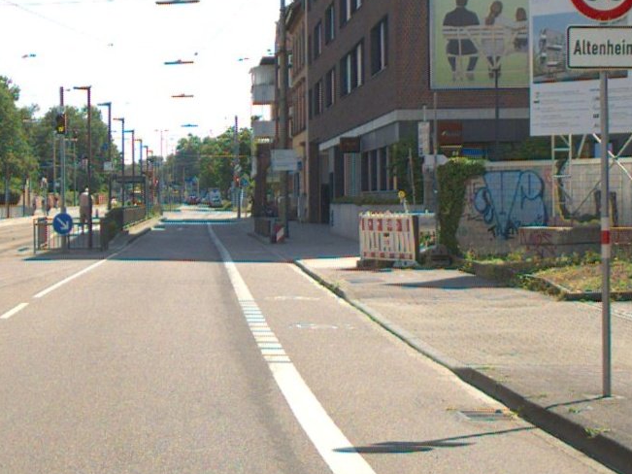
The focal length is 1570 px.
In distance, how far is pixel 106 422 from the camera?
11.2 metres

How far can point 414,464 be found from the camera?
958 cm

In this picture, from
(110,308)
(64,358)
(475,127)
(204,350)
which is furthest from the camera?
(475,127)

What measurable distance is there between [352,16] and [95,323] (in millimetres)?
44750

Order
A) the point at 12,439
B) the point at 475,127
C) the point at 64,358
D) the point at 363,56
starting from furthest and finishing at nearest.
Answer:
1. the point at 363,56
2. the point at 475,127
3. the point at 64,358
4. the point at 12,439

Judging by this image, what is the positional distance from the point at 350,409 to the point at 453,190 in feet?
73.1

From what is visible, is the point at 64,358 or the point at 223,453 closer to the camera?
the point at 223,453

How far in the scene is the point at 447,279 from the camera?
28.6m

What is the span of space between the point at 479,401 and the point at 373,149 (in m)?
46.7

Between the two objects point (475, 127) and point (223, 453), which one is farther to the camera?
point (475, 127)

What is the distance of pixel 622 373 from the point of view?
14025 millimetres

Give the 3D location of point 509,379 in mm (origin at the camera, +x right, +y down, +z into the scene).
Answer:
(1613, 1137, 13343)

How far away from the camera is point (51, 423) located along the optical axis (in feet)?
36.5

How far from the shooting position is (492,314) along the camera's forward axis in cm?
2139

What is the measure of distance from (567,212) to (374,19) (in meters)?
24.9

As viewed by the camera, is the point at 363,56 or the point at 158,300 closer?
the point at 158,300

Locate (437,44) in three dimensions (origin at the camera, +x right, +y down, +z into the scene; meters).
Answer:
(3.86, -5.88, 50.55)

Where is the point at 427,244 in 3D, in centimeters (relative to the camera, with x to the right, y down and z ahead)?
(246, 14, 3488)

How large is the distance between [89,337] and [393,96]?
33.9 m

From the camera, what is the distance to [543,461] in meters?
9.82

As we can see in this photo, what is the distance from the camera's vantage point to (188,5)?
59.9 m

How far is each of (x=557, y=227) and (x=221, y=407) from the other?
19.0m

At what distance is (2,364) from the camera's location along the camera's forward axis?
14901 millimetres
